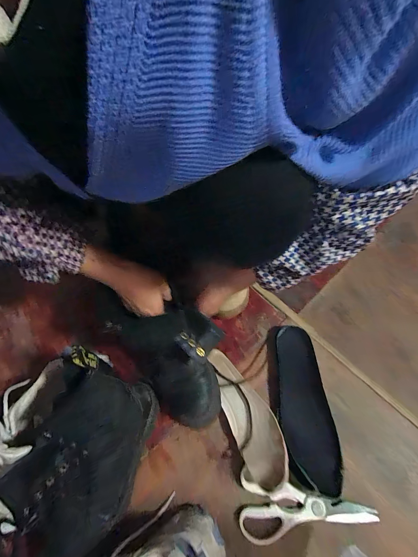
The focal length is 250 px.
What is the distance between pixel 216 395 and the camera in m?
0.417

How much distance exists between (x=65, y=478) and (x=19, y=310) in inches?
14.99

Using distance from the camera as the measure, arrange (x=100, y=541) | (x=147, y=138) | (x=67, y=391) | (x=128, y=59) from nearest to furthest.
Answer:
(x=128, y=59), (x=147, y=138), (x=67, y=391), (x=100, y=541)

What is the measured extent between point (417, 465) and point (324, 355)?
200 mm

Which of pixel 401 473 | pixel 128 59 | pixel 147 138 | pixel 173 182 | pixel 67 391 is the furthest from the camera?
pixel 401 473

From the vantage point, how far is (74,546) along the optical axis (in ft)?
1.076

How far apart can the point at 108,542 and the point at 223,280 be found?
1.337ft

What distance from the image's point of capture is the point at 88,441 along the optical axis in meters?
0.317

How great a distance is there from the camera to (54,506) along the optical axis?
11.97 inches

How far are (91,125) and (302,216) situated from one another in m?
0.232

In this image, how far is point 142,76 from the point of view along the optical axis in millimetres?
112

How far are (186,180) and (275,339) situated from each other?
0.389 metres

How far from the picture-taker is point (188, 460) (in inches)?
15.99

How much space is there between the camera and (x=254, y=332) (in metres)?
0.503

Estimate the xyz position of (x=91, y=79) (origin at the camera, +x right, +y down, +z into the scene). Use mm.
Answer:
(-53, -90, 112)

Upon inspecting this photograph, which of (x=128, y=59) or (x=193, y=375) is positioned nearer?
(x=128, y=59)

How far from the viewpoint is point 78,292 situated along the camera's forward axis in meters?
0.539

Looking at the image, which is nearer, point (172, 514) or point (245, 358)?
point (172, 514)

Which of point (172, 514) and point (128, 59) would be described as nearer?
point (128, 59)

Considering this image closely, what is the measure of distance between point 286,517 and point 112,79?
52.7 centimetres

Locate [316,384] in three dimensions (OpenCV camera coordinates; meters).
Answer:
(0.186, 0.183, 0.430)

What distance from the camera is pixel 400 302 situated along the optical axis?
28.73 inches

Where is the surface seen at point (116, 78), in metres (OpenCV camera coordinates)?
(-0.042, -0.090, 0.113)
